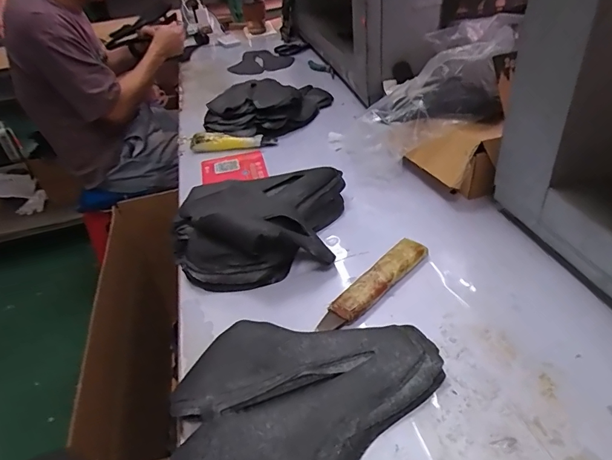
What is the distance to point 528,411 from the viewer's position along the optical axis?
38.2 centimetres

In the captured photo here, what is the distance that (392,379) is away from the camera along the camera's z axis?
0.396m

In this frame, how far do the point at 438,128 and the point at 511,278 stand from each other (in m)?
0.274

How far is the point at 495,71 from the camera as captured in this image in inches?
24.10

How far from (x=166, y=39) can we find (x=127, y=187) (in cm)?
49.7

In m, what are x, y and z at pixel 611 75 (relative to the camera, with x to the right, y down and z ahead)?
(0.314, -0.159, 0.431)

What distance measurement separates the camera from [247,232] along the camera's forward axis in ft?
1.614

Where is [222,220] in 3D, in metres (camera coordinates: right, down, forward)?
(-0.103, -0.012, 0.522)

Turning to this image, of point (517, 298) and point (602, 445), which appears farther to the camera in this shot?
point (517, 298)

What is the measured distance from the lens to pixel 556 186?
498mm

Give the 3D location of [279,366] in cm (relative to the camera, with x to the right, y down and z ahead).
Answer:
(-2.7, 13.5, 41.6)

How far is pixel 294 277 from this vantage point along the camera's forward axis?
1.820 feet

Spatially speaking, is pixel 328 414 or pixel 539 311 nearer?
pixel 328 414

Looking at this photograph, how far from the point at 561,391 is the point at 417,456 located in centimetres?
15.4

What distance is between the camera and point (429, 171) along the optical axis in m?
0.664

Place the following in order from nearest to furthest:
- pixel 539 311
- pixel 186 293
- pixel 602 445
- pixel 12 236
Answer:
pixel 602 445, pixel 539 311, pixel 186 293, pixel 12 236

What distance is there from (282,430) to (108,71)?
1192mm

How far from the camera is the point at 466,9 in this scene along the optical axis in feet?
2.755

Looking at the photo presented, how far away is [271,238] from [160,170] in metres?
1.016

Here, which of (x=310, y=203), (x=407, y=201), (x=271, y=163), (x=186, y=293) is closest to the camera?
(x=186, y=293)

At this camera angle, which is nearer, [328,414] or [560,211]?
[328,414]

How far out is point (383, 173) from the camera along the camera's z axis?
728 mm

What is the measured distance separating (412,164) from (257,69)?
0.795m
